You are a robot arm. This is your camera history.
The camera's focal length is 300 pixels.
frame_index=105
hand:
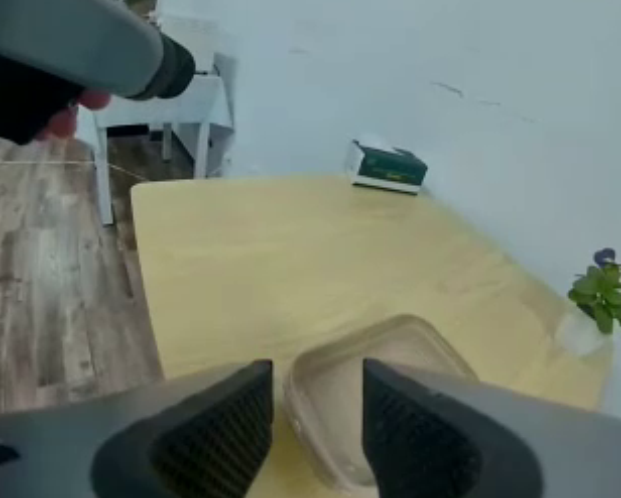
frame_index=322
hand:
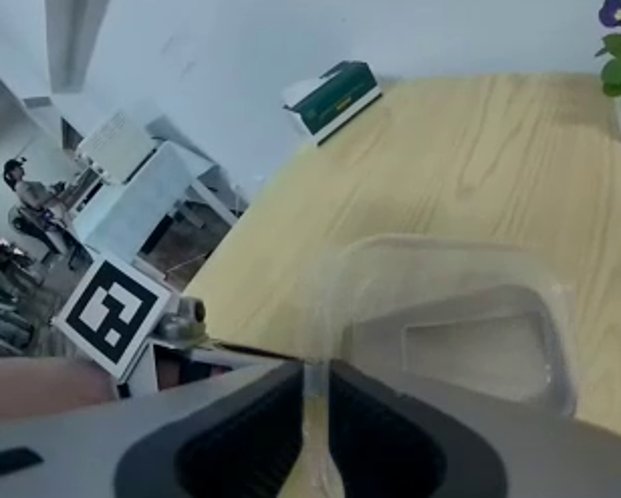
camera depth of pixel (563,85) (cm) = 30.0
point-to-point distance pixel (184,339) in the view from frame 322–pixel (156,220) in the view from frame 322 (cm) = 129.3
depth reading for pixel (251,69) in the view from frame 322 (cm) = 72.4
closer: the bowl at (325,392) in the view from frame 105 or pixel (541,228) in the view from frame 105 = bowl at (325,392) in the view from frame 105
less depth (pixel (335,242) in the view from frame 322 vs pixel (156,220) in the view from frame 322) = pixel (335,242) in the view from frame 322
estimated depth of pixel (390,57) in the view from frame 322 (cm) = 49.1
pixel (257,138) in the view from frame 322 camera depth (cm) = 102.7
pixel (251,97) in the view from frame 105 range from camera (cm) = 125.8
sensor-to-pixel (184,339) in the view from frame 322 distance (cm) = 20.2
